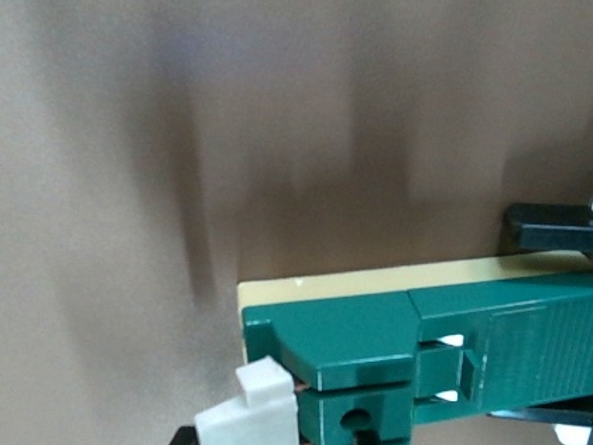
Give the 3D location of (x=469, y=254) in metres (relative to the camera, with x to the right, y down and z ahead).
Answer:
(0.059, 0.011, 0.186)

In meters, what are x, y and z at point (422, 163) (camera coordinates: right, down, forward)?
(0.039, -0.018, 0.172)

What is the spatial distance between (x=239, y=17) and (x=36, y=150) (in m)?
0.068

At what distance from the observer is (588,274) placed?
17.2 centimetres

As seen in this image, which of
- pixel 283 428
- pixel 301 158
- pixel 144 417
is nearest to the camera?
pixel 283 428

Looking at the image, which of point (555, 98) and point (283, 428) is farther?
point (555, 98)

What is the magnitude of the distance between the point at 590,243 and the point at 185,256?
124 mm

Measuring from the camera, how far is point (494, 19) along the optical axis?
158 millimetres

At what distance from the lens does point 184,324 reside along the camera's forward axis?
0.183m

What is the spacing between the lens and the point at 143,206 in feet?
0.545

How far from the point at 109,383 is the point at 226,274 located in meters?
0.059

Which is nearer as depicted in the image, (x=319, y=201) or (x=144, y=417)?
(x=319, y=201)

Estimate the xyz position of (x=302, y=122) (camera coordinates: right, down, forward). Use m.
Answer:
(0.002, -0.029, 0.163)

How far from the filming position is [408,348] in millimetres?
145

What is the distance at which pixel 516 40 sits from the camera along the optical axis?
161 millimetres

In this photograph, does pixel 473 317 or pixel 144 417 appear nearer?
pixel 473 317

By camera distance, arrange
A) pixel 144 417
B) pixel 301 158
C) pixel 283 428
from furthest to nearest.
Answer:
pixel 144 417
pixel 301 158
pixel 283 428

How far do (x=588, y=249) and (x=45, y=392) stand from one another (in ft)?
0.606

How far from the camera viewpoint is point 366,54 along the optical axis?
158mm

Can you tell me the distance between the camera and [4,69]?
148mm

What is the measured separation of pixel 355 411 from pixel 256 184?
0.073 m

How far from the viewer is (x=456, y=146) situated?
0.171m
